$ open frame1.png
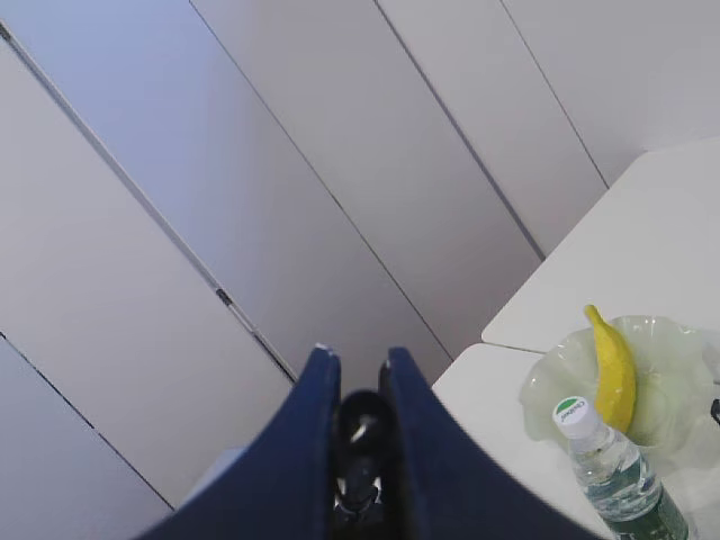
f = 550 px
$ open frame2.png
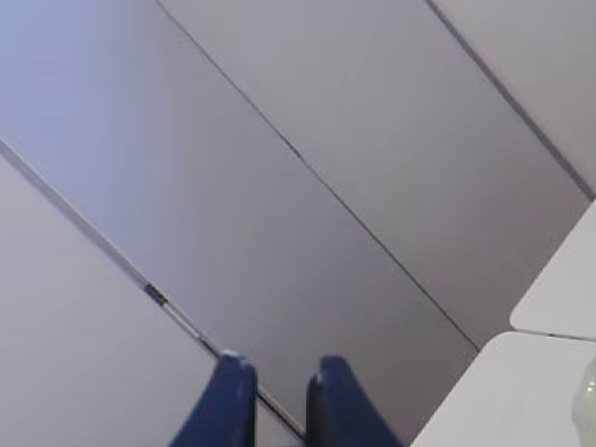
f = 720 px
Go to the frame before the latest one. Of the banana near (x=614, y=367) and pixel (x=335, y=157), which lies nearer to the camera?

The banana near (x=614, y=367) is closer to the camera.

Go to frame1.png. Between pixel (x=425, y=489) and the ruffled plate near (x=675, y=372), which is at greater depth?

It would be the ruffled plate near (x=675, y=372).

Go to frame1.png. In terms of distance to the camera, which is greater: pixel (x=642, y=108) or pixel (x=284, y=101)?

Pixel (x=284, y=101) is the more distant one.

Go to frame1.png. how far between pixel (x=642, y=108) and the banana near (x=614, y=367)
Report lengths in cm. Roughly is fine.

Around 71 cm, point to point.

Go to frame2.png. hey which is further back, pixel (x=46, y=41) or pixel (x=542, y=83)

Pixel (x=542, y=83) is further away.

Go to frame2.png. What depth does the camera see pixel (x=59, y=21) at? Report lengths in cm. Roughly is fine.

I'd estimate 126 cm.

